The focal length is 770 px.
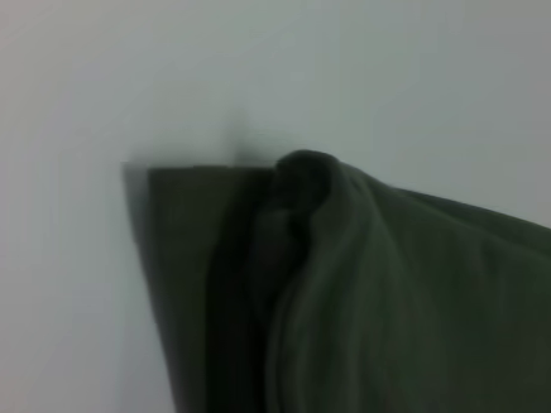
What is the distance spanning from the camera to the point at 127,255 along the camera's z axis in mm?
167

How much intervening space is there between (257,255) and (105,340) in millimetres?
47

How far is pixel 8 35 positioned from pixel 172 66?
0.143 ft

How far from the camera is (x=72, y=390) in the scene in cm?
15.1

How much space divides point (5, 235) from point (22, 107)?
0.03 meters

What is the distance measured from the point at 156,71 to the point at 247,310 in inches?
2.44

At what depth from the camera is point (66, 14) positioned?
0.546 ft

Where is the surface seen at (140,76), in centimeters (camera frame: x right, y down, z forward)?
(-3.1, -3.0, 17.9)

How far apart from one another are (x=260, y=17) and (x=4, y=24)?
8.2 centimetres

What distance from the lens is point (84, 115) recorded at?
0.542 feet

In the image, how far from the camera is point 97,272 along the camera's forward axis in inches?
6.32

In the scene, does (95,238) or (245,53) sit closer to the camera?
(95,238)

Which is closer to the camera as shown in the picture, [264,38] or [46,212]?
[46,212]

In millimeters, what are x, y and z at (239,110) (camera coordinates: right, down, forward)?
(-9, -25, 203)

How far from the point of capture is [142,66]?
0.590 feet

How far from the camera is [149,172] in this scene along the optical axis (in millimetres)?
176

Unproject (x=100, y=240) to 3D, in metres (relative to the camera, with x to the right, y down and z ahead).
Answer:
(-0.037, 0.007, 0.163)

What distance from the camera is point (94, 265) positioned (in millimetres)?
160

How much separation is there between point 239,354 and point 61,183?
6.1cm

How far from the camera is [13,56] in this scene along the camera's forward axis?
155 millimetres
